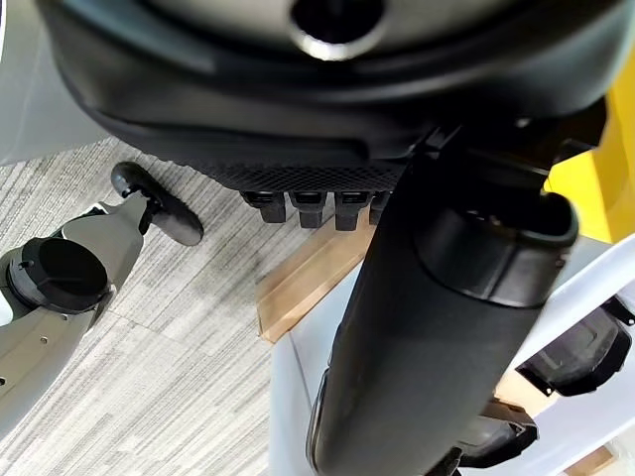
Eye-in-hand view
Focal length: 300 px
Give the 3D distance separating the surface at <212, 357> and the surface at <568, 435>. 756 mm.
How far apart, point to point, are the surface at <589, 107> and the surface at <64, 333>? 394 mm.
What is the depth value of the surface at <204, 359>? 774 mm.
Say the depth of the surface at <589, 107>. 50 mm.
Judge whether the surface at <568, 435> lies more than 1000 mm away from the camera. Return a boolean. False
How far from the camera would you say the surface at <64, 333> is? 285 mm.
Find which of the surface at <375, 443> and the surface at <212, 357> lies farther from the camera. The surface at <212, 357>.
I'd like the distance from the camera to the surface at <369, 267>. 71 mm.
